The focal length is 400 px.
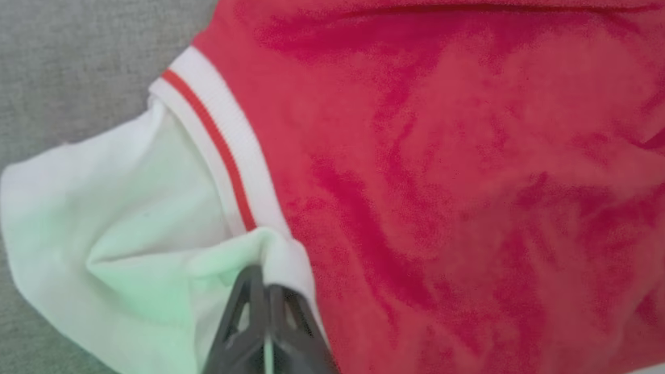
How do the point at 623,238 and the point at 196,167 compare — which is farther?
the point at 623,238

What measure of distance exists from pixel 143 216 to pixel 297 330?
6.3 centimetres

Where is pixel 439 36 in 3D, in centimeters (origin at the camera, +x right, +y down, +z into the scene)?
(3.9, -5.6, 15.9)

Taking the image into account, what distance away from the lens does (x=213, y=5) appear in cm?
13.2

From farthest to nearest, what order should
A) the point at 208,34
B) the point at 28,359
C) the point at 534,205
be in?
the point at 534,205
the point at 208,34
the point at 28,359

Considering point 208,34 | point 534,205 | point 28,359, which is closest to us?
point 28,359

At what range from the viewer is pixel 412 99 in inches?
5.98

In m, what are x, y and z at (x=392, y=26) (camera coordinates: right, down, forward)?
(0.022, -0.059, 0.154)

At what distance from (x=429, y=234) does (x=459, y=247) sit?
1.3cm

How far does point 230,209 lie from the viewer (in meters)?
0.118

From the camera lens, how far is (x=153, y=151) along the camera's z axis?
11.4 cm

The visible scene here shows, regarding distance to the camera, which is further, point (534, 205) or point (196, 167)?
point (534, 205)

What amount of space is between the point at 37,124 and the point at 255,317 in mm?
91

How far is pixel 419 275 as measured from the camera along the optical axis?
0.141m

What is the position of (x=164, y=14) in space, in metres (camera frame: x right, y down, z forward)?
(-0.055, -0.057, 0.126)

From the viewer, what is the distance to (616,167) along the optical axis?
167 millimetres

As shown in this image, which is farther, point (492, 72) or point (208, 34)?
point (492, 72)

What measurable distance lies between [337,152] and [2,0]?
11.8cm

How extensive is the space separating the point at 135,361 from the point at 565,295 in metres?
0.154

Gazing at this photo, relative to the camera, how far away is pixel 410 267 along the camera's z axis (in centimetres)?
14.0

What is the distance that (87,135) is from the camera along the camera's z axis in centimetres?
11.1

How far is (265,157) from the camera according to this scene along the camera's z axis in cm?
12.8

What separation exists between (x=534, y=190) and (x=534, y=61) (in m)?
0.052
